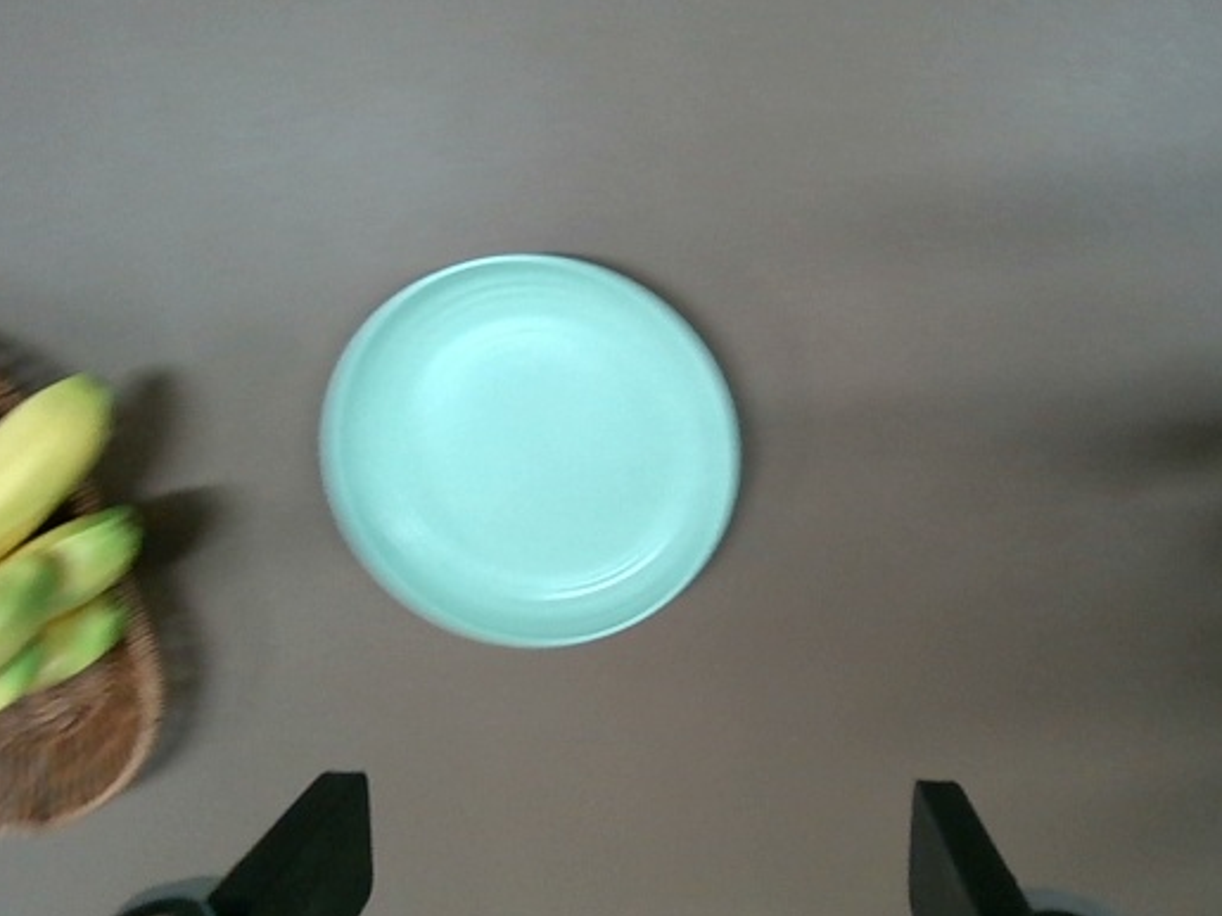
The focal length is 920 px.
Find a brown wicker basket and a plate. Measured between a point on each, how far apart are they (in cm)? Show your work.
Brown wicker basket: at (53, 758), depth ≈ 51.1 cm
Plate: at (532, 433), depth ≈ 46.8 cm
Difference across the image ≈ 33.1 cm
Depth difference = 51.1 − 46.8 = 4.3 cm
Distance = √(difference across the image² + depth difference²) = √(33.1² + 4.3²) = 33.4 cm
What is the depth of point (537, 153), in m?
0.430
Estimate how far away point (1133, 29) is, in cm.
41.5
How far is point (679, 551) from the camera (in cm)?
47.4
